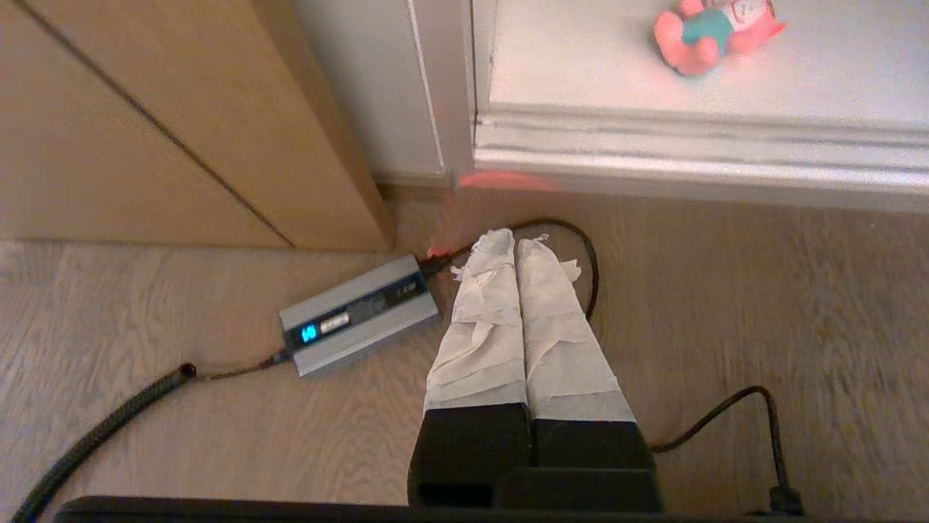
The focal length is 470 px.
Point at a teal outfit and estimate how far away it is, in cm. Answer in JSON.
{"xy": [707, 24], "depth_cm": 68.0}
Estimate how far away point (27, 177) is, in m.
0.557
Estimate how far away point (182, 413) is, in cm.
69.0
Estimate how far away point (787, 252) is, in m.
0.718
